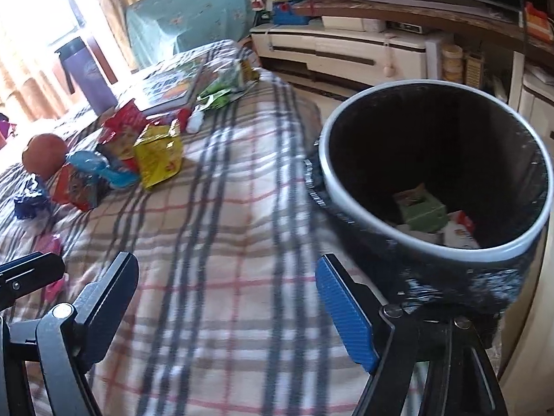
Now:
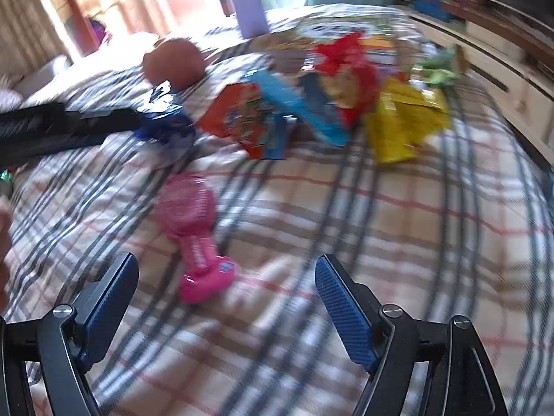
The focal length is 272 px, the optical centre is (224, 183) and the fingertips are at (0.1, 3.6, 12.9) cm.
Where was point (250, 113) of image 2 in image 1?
[74, 183]
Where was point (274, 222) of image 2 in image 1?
[86, 246]
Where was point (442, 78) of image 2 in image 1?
[215, 100]
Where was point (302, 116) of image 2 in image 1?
[102, 174]
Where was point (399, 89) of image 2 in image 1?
[147, 133]
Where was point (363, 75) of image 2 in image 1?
[139, 129]
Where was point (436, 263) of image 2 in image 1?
[176, 241]
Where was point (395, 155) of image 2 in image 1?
[157, 179]
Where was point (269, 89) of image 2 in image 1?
[79, 163]
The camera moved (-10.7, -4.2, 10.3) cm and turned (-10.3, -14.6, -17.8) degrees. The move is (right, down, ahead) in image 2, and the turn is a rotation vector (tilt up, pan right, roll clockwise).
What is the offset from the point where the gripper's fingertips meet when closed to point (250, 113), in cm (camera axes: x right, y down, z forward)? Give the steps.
In image 1: (74, 183)
Lens distortion: too large to triangulate
Depth: about 21.4 cm
Right of the camera = (x - centre x) * depth / focal length = (250 - 224) * 21.4 / 272 = 2.0 cm
Down from the camera = (y - centre y) * depth / focal length = (113 - 183) * 21.4 / 272 = -5.5 cm
Offset = (right, down, depth) - fingertips = (2.0, -5.5, 21.4) - (0.1, 3.6, 12.9) = (1.9, -9.1, 8.5) cm
Would closing now pinch that exact spot? no
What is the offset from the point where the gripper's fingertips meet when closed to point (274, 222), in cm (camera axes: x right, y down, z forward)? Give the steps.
In image 1: (86, 246)
Lens distortion: too large to triangulate
Depth: about 16.4 cm
Right of the camera = (x - centre x) * depth / focal length = (274 - 224) * 16.4 / 272 = 3.0 cm
Down from the camera = (y - centre y) * depth / focal length = (222 - 183) * 16.4 / 272 = 2.4 cm
Offset = (right, down, depth) - fingertips = (3.0, 2.4, 16.4) - (0.1, 3.6, 12.9) = (2.9, -1.2, 3.5) cm
Would closing now pinch that exact spot? no
